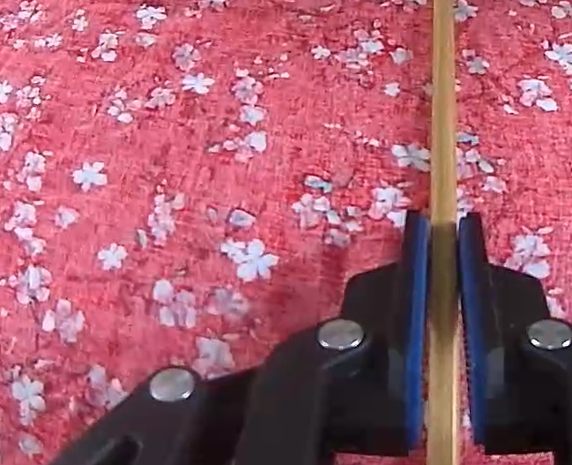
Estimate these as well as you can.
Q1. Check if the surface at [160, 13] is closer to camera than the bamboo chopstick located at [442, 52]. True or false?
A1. False

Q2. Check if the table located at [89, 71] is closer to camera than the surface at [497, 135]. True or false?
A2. False

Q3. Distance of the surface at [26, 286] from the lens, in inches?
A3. Roughly 5.5 in

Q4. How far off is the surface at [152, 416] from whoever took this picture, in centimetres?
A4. Roughly 7.1 cm

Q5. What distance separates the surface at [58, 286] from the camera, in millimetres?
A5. Roughly 138 mm

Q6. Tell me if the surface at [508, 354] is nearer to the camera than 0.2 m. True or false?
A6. True

